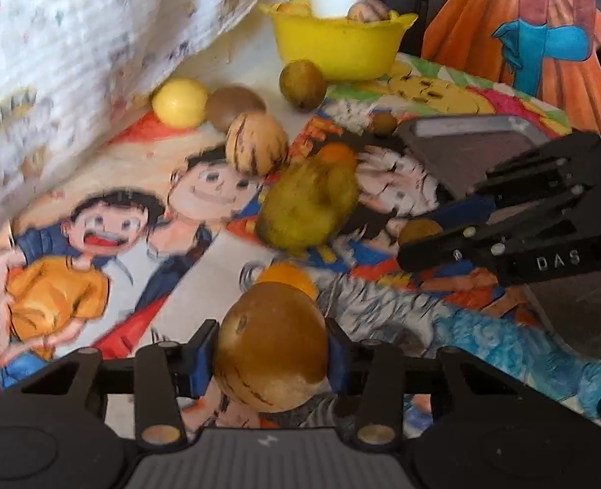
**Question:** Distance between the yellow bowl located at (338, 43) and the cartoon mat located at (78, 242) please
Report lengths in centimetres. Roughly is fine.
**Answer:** 35 centimetres

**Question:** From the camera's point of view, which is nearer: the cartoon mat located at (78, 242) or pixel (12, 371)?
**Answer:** Pixel (12, 371)

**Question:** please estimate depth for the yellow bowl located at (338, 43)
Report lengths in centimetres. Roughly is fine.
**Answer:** 39 centimetres

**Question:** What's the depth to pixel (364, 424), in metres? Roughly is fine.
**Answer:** 0.06 metres

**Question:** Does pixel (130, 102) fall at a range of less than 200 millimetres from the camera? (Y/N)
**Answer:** N

